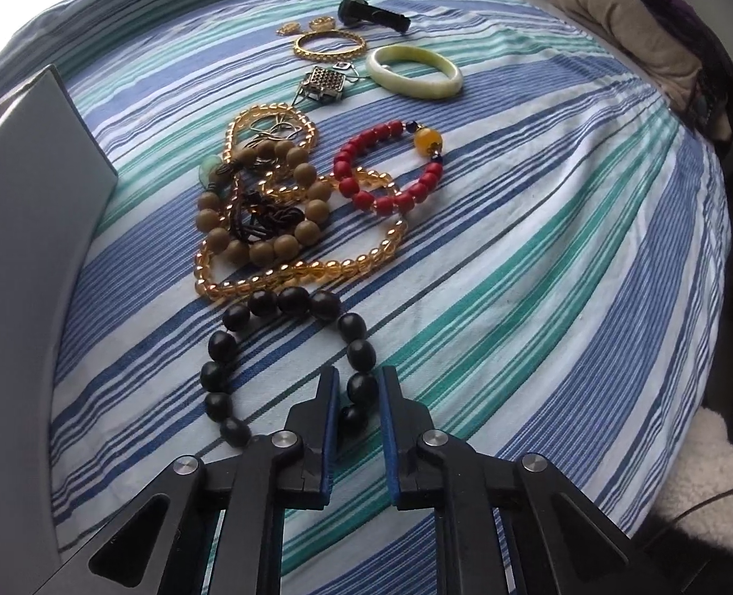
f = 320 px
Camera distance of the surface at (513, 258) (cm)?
15.5 cm.

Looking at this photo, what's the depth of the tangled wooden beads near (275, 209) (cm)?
14.5 cm.

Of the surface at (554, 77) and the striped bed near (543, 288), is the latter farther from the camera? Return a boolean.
False

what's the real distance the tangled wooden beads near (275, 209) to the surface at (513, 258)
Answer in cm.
12.1 cm.

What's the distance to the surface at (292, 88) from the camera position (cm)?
19.8 cm.

